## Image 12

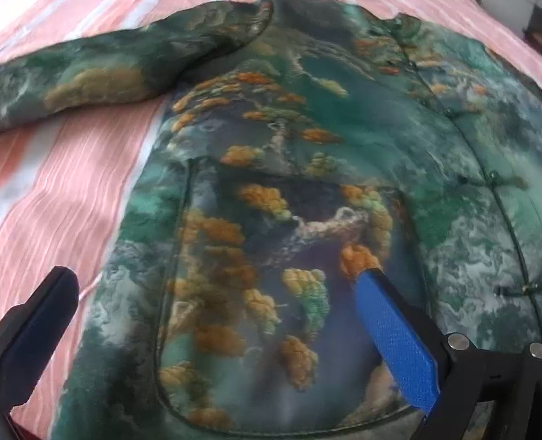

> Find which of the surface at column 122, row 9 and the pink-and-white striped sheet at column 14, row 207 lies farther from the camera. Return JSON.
{"answer": "surface at column 122, row 9"}
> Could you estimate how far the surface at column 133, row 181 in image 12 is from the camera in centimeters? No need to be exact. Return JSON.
{"answer_cm": 22}
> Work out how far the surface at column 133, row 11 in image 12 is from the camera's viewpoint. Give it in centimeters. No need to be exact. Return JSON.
{"answer_cm": 43}
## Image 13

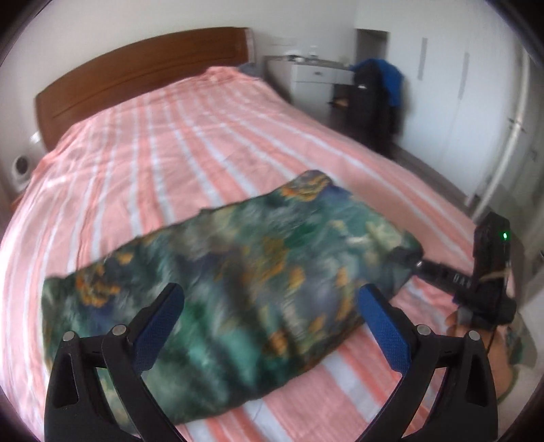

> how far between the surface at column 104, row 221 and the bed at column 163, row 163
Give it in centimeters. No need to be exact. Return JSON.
{"answer_cm": 28}
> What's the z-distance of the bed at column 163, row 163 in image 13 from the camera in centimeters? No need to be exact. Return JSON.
{"answer_cm": 60}
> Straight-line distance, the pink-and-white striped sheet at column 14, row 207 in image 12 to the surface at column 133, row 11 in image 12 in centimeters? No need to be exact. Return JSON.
{"answer_cm": 41}
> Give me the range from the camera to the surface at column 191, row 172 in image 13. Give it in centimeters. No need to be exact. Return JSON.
{"answer_cm": 56}
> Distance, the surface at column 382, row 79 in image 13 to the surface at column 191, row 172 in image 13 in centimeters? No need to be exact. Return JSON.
{"answer_cm": 168}
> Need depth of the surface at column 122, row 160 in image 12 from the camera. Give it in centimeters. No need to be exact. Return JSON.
{"answer_cm": 23}
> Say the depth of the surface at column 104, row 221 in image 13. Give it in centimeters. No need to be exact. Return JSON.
{"answer_cm": 41}
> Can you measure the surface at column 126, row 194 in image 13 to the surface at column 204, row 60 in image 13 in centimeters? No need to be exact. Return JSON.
{"answer_cm": 142}
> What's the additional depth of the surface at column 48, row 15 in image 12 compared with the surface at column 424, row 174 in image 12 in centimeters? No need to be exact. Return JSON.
{"answer_cm": 19}
